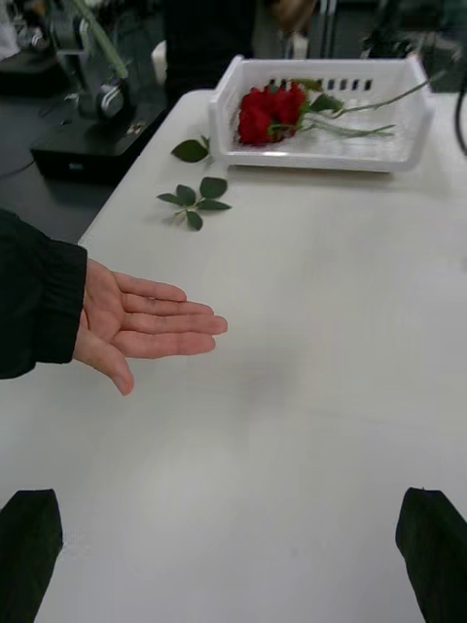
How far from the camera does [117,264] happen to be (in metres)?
0.56

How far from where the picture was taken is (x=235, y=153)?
0.69m

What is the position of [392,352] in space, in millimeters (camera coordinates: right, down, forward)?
(184, 47, 434)

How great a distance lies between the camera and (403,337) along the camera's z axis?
44.8 centimetres

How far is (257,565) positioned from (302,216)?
1.586 ft

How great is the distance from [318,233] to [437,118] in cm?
50.8

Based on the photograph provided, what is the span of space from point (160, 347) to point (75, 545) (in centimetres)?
19.0

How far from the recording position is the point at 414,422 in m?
0.38

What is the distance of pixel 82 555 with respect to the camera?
1.044 ft

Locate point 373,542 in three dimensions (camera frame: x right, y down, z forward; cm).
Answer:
(11.7, 19.1, 31.2)

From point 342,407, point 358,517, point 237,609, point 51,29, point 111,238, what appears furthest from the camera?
point 51,29

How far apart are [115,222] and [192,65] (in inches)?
42.71

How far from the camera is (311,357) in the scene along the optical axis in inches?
17.17

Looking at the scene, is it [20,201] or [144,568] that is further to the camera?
[20,201]

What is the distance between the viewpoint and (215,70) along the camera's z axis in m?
1.39

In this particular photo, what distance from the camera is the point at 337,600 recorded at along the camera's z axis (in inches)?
11.37

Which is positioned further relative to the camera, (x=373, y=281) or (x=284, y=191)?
(x=284, y=191)

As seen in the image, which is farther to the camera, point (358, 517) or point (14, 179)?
point (14, 179)

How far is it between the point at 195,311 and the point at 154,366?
0.442ft

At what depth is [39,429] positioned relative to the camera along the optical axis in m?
0.40

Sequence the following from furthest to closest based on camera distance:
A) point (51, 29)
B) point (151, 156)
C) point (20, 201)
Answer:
point (20, 201) > point (51, 29) > point (151, 156)

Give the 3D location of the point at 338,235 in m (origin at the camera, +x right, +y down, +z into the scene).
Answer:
(0.162, -0.117, 0.580)

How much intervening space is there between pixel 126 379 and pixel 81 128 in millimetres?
2423
